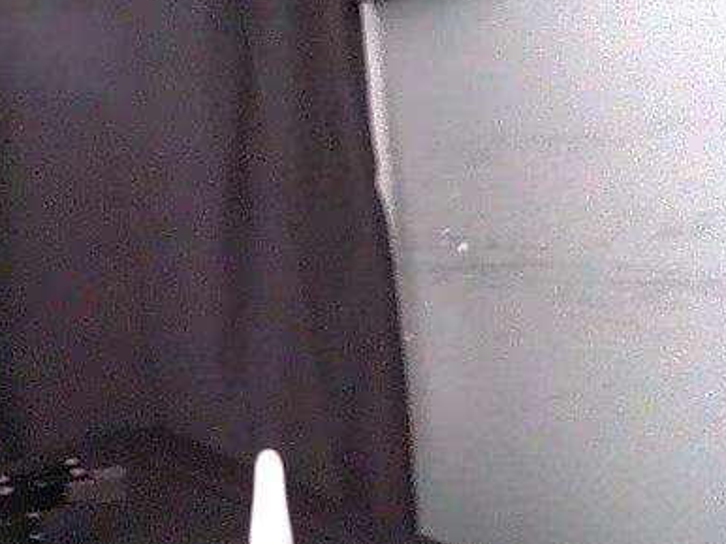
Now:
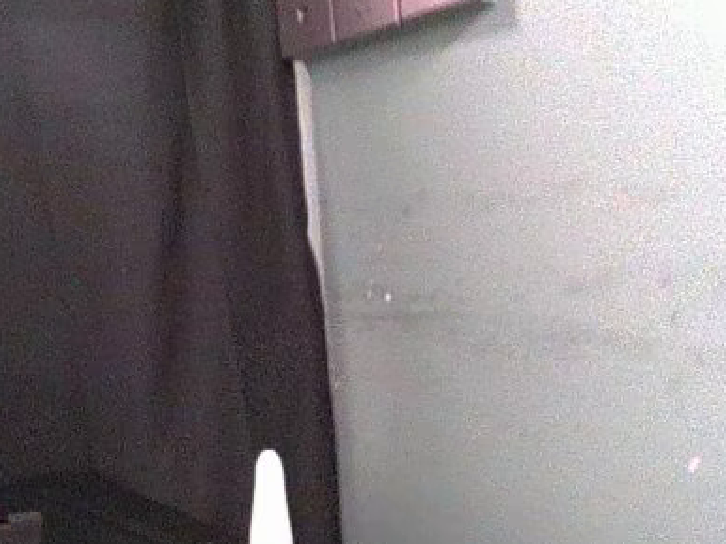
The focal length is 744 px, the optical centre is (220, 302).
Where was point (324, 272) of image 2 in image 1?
[394, 222]
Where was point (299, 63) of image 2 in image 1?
[368, 2]
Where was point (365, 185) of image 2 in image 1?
[438, 130]
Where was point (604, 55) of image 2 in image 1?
out of view
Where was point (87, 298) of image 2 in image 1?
[153, 253]
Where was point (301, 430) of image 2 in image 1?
[372, 385]
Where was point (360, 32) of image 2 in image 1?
out of view
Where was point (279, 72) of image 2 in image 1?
[346, 14]
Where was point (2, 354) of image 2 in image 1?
[72, 311]
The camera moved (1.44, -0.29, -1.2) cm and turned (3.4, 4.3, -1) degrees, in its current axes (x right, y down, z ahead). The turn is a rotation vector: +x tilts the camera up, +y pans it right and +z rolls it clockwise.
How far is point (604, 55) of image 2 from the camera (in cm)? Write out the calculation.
Same point in image 1: out of view, so can't triangulate
Estimated depth ~ 64.6 cm
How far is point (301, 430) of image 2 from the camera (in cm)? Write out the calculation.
Same point in image 1: (372, 385)
Lens distortion: small
With the camera's turn undone = (372, 385) rotated by (-3.4, -4.3, 1) degrees = (314, 431)
Shift in x = 314 - 301 = 13 px
Pixels from centre = 314 - 220 = 94 px
Depth = (focal length * move right - pixels from centre * move ahead) / shift = (744 * 1.44 - 94 * (-1.2)) / 13 = (1071.36 - (-112.8)) / 13 = 1184.16 / 13 = 91.1 cm
